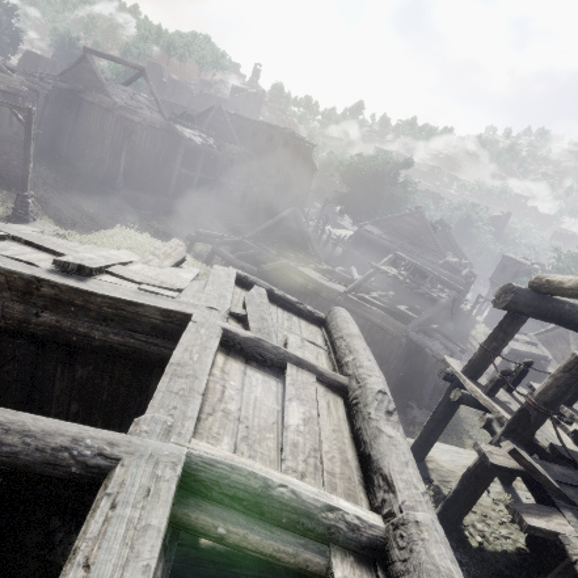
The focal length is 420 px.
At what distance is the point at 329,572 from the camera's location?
2.85 meters

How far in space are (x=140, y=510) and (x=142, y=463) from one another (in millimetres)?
354

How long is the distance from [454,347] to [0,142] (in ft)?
91.2

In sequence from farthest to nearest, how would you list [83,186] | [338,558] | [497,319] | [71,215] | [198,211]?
[497,319]
[198,211]
[83,186]
[71,215]
[338,558]

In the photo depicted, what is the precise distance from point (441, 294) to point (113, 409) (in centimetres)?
2242

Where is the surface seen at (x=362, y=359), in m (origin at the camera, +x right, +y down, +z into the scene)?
(0.97, 0.95, 5.50)

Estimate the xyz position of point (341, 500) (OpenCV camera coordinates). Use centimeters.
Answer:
(43, 172, 329)

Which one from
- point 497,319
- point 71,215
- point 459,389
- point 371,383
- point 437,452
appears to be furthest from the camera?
point 497,319

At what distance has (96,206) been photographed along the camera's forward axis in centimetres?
3112

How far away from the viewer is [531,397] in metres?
6.99

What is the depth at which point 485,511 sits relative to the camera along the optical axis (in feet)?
29.6

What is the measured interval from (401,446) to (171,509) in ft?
7.57

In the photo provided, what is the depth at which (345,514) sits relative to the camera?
3148mm

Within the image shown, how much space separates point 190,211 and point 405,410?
84.9 ft

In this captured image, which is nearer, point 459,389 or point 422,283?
point 459,389

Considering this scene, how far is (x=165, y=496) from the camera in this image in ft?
8.08

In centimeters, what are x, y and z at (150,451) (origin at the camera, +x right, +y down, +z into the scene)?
(-94, 110, 273)

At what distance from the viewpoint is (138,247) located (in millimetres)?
18719

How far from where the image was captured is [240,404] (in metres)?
3.96

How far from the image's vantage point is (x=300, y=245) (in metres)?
36.5

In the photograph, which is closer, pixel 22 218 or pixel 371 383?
pixel 371 383

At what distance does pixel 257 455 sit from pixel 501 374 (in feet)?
21.7

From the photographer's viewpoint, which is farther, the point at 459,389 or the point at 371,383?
the point at 459,389
